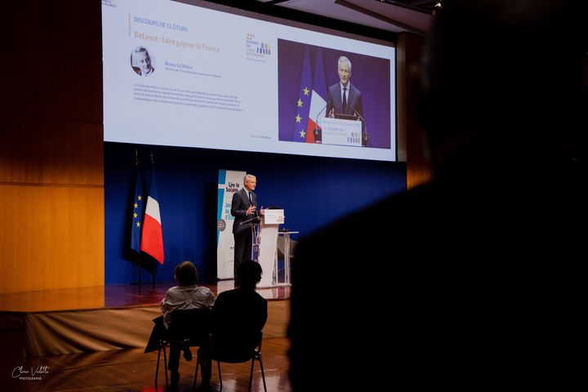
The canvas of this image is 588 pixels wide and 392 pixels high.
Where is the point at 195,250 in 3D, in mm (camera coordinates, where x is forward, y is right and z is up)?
(9875, -1393, -769)

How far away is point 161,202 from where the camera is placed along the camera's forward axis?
970cm

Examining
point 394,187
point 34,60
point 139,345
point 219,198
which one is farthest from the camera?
point 394,187

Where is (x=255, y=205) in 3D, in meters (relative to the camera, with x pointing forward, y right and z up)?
(8.39, -0.47, -0.11)

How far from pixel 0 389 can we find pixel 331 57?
7247 mm

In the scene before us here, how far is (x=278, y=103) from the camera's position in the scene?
33.1 ft

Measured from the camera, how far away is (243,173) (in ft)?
32.5

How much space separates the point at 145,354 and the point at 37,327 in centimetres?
95

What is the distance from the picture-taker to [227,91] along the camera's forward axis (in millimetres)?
9492

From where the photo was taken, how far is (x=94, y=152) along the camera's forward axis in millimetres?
8555

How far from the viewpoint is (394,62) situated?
38.2 feet

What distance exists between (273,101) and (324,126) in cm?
99

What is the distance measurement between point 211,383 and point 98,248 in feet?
12.5

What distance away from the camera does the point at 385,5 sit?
1018 cm

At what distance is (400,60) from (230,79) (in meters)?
3.45

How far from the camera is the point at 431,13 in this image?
10523 millimetres

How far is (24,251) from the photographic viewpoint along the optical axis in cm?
795

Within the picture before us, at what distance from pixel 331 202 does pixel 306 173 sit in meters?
0.69

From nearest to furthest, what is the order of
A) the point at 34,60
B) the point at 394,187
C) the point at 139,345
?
the point at 139,345
the point at 34,60
the point at 394,187

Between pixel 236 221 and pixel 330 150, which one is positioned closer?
pixel 236 221

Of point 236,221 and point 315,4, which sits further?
point 315,4

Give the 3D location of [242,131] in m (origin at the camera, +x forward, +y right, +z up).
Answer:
(9.65, -0.72, 0.90)

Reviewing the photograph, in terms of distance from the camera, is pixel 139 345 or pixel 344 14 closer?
pixel 139 345
